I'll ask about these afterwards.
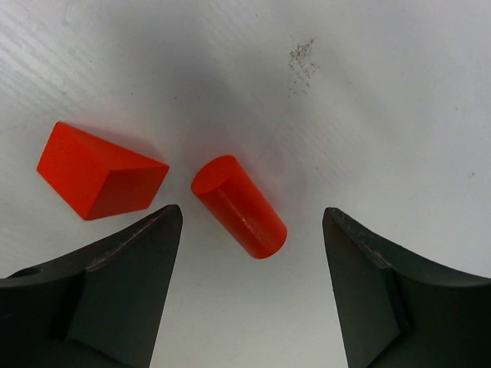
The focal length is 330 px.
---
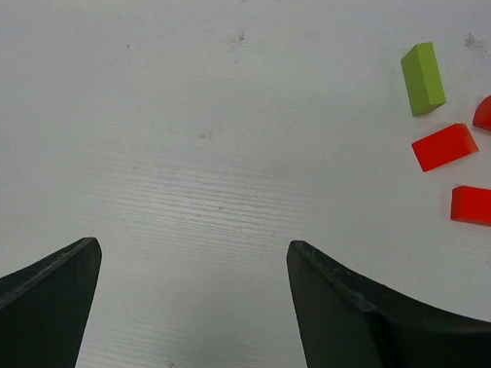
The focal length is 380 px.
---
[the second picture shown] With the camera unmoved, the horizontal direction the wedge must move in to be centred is left.
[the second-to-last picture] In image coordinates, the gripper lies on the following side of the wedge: right.
